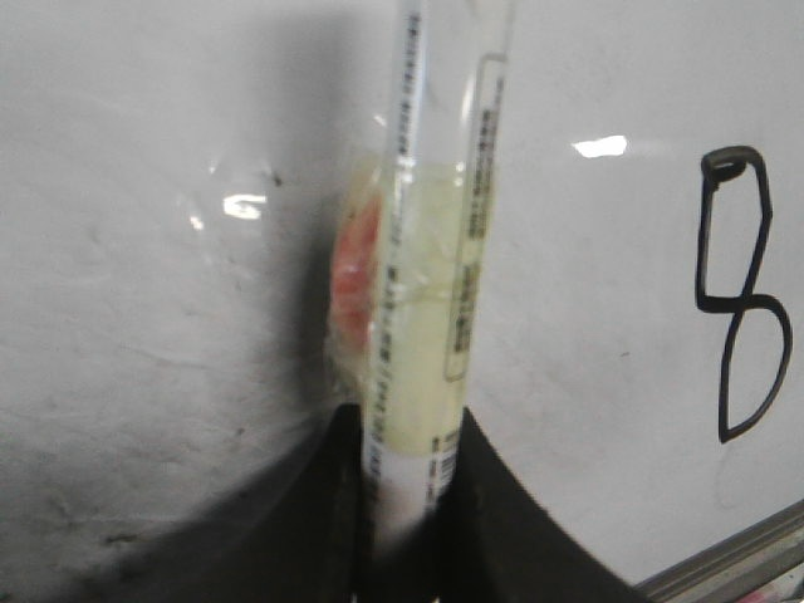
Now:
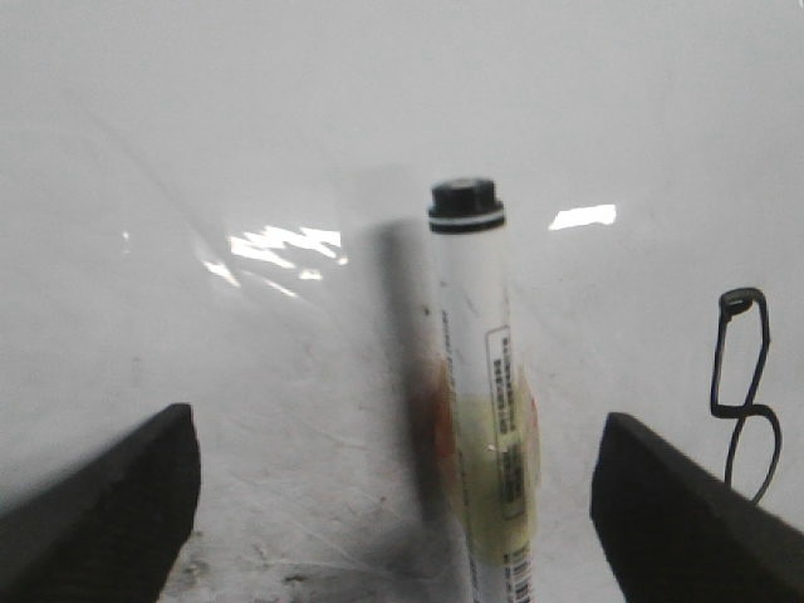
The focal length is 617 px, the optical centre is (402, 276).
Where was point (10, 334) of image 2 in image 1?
out of view
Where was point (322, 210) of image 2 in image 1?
out of view
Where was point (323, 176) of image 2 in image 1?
out of view
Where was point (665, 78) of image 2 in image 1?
out of view
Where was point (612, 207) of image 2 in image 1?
out of view
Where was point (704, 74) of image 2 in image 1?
out of view
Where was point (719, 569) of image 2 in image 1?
on the gripper
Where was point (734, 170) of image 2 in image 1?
out of view
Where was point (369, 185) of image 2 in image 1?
out of view
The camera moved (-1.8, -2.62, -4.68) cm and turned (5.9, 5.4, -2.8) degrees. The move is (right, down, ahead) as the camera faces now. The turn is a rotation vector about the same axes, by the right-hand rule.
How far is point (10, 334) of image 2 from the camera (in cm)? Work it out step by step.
Same point in image 1: out of view, so can't triangulate
Depth by eye ≈ 10.7 cm
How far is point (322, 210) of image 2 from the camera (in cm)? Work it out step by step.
Same point in image 1: out of view, so can't triangulate
Depth by eye ≈ 13.0 cm
